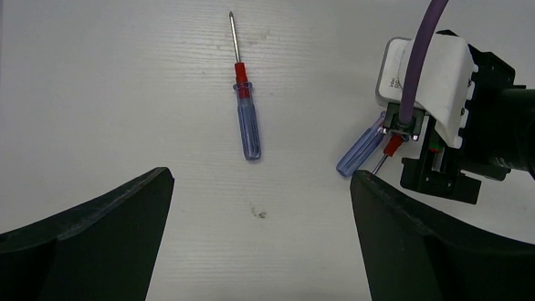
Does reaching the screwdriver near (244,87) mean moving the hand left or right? left
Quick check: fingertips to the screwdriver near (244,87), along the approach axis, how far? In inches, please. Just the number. 7.5
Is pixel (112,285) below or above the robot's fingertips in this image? below
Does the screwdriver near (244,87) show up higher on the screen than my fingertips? yes
